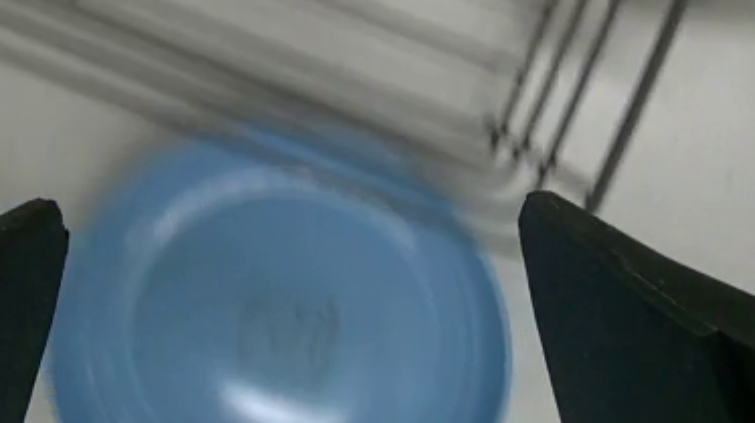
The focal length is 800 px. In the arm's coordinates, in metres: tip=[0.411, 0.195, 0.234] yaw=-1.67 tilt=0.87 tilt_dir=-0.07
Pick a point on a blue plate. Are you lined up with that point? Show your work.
Blue plate: at (278, 377)
Going straight down, the gripper lands at: (323, 152)
Offset right in the picture: about -0.021 m
Offset up in the picture: about -0.101 m
Picture right, in the arm's axes = (cos(yaw), sin(yaw)) = (cos(-1.67), sin(-1.67)) = (-0.099, -0.995)
Picture up, in the arm's axes = (-sin(yaw), cos(yaw)) = (0.995, -0.099)
Move = offset right * picture right + offset up * picture up = -0.021 * (-0.099, -0.995) + (-0.101) * (0.995, -0.099) = (-0.098, 0.031) m
Goal = tip + move = (0.411, 0.195) + (-0.098, 0.031) = (0.313, 0.226) m
Length of the move = sqrt((-0.098)^2 + 0.031^2) = 0.103 m
Lined up (within 0.02 m)? 0.103 >= 0.02, so no
